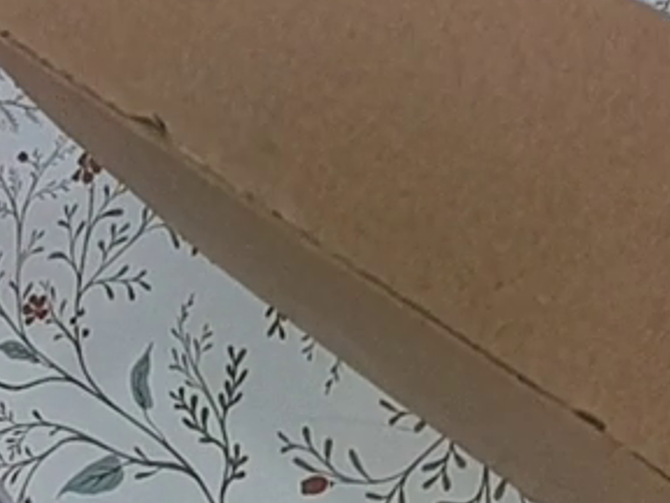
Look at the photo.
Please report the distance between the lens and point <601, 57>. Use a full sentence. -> Relative to the camera, point <601, 57> sits at a depth of 4.3 inches.
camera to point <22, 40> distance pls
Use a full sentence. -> From where the picture was taken, point <22, 40> is about 5.8 inches away.
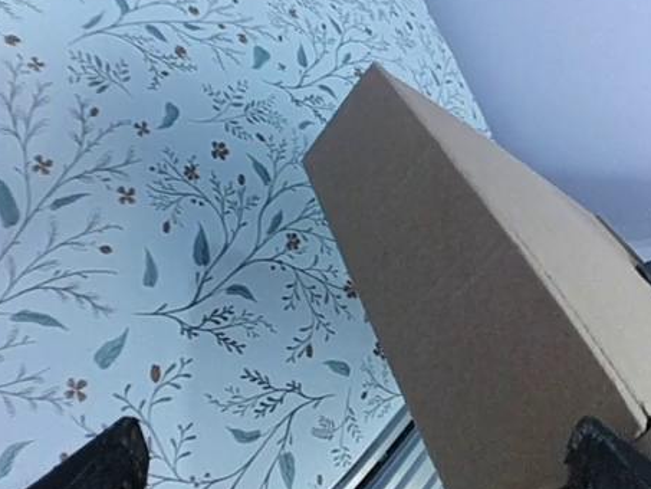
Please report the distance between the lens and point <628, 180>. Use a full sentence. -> Relative to the camera, point <628, 180> sits at a depth of 27.6 inches.
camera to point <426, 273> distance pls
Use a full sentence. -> From where the picture was taken, point <426, 273> is about 6.2 inches away.
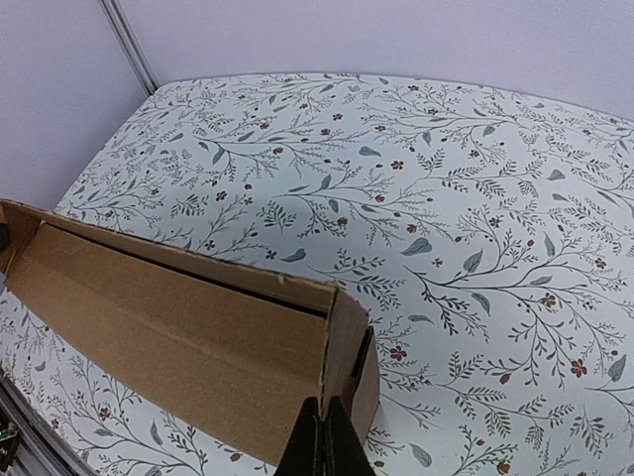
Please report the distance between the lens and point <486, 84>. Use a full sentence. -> Relative to the camera, point <486, 84> sits at a depth of 19.4 inches.
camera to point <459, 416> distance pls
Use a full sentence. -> From where the picture was taken, point <459, 416> is about 9.5 inches away.
